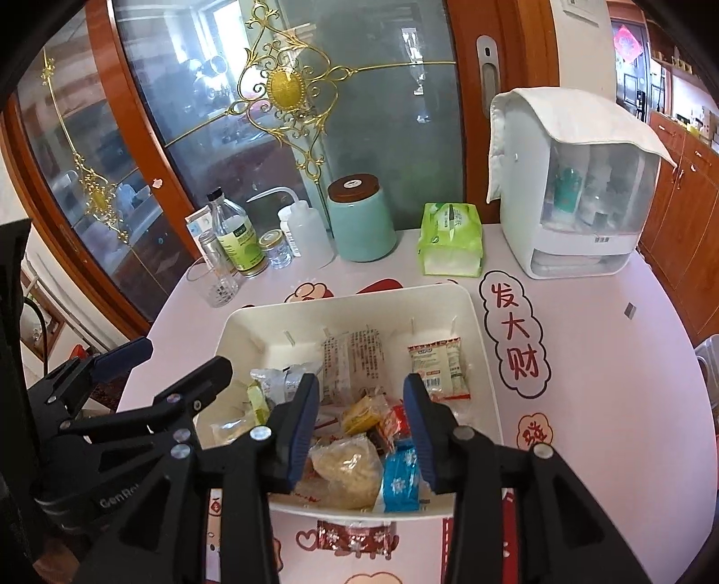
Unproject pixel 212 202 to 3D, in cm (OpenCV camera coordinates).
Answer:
(-27.3, -19.7, 42.7)

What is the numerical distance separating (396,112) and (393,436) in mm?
490

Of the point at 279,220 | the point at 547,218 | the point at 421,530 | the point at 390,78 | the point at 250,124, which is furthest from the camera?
the point at 279,220

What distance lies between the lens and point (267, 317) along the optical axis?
0.364 m

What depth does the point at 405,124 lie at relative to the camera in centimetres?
40.7

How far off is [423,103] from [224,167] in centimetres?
40.9

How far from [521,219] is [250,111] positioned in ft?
1.639

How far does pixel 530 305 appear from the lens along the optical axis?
0.365m

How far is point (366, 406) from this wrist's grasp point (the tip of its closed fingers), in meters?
0.162

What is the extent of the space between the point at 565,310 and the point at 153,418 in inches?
19.06

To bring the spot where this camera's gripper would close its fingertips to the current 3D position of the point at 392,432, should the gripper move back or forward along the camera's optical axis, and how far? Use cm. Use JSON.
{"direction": "forward", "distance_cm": 11.4}

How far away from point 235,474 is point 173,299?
0.686 m

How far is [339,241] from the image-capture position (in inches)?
19.00

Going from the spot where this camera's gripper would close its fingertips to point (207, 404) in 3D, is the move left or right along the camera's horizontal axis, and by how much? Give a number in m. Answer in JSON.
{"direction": "left", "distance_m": 0.077}

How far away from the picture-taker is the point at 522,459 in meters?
0.065

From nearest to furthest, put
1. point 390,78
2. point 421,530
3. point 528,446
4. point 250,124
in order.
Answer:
1. point 421,530
2. point 528,446
3. point 390,78
4. point 250,124

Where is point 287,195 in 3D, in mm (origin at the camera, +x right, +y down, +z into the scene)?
(-151, -234, 519)

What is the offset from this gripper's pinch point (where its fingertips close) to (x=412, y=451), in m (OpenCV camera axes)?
(0.048, 0.097, 0.102)

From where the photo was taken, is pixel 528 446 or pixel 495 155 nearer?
pixel 528 446

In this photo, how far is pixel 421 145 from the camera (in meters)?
0.438

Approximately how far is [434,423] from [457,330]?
0.280 meters

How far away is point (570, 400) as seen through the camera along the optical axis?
0.261 m

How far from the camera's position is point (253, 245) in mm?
506

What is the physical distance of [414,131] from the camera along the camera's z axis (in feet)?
1.365

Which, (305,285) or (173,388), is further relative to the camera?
(305,285)

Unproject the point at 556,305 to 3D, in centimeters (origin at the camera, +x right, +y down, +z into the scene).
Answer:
(30.8, -0.6, 35.3)
